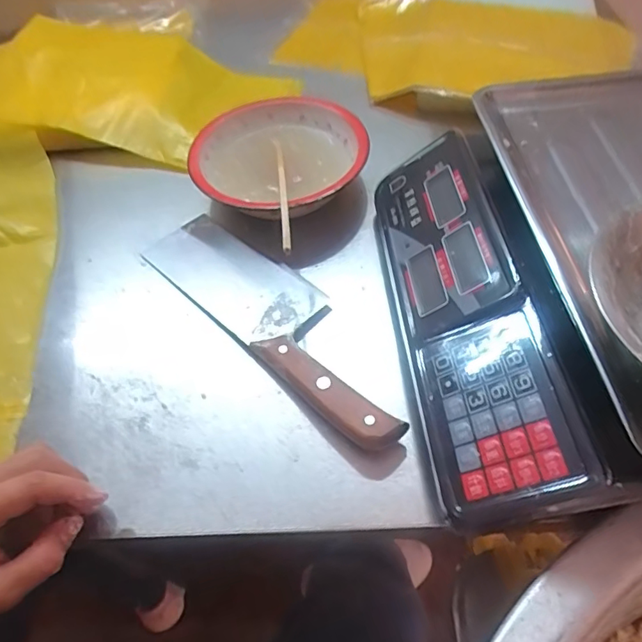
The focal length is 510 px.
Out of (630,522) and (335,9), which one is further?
(335,9)

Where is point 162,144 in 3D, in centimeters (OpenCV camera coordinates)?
(-17.5, -19.5, 55.9)

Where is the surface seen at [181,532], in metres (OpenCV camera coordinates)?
(-0.095, 0.143, 0.344)

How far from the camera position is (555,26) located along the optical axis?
597 millimetres

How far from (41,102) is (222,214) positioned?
1.012 feet

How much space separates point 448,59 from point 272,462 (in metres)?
0.539

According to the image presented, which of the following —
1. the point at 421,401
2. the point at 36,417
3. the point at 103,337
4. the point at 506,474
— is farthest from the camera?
the point at 103,337

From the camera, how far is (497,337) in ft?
1.117

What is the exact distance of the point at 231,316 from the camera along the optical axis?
44.0cm

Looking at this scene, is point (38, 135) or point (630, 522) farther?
point (38, 135)

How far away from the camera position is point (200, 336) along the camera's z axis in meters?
0.467

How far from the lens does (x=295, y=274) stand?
461 millimetres

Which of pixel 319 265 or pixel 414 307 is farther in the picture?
pixel 319 265

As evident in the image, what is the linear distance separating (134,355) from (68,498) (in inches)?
6.90

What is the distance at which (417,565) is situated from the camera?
3.186 feet

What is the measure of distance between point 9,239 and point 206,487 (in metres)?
0.335

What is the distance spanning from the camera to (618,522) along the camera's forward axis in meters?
0.305

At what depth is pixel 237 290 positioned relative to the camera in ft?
1.496

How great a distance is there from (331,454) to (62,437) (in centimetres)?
20.6

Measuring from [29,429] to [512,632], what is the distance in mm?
358

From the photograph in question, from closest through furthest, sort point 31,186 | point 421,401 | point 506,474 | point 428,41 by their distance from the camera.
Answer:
point 506,474, point 421,401, point 31,186, point 428,41

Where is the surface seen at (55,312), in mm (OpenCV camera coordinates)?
(-241, -8, 460)

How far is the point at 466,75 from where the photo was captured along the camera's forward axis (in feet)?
2.133
